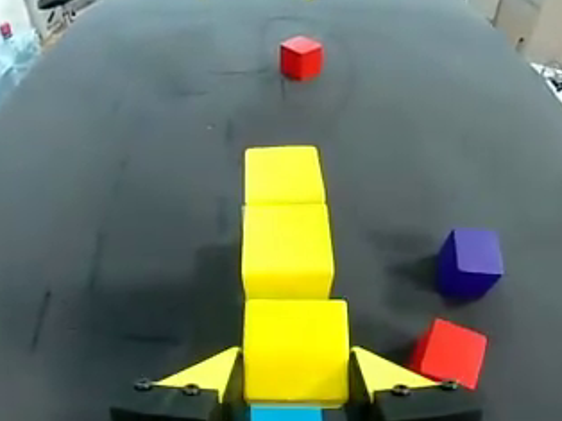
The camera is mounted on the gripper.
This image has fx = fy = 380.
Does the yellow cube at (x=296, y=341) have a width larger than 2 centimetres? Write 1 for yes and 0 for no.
1
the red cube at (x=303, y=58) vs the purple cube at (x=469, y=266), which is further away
red cube
